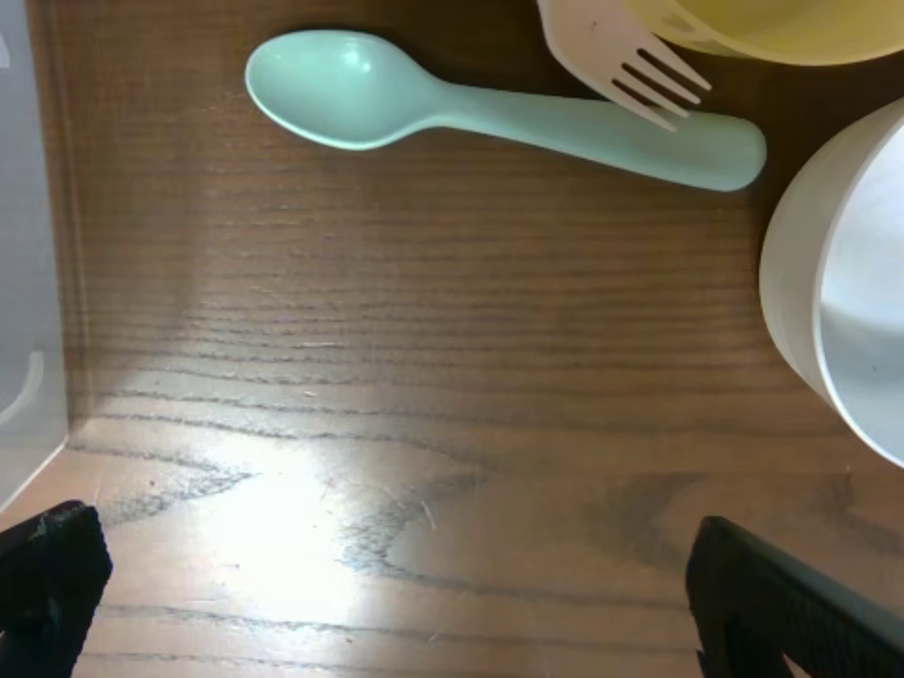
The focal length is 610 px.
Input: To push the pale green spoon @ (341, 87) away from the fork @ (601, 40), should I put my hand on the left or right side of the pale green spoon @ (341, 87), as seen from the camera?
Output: right
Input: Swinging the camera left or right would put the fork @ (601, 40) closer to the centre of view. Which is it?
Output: right
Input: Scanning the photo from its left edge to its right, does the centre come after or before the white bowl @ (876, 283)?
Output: before
